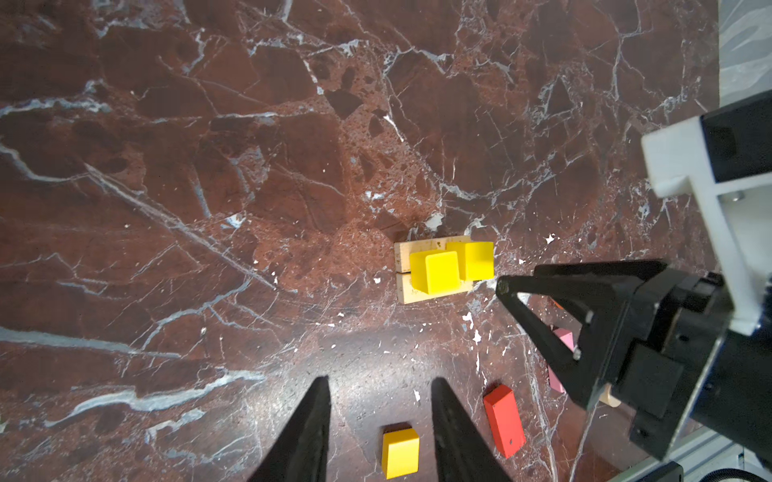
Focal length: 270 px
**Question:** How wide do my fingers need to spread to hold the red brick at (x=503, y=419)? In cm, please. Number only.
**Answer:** 3.4

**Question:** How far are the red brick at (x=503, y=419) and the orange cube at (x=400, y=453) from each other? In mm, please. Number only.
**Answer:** 117

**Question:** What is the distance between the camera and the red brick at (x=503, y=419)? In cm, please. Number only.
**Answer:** 28.2

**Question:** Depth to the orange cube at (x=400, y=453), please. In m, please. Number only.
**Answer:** 0.241

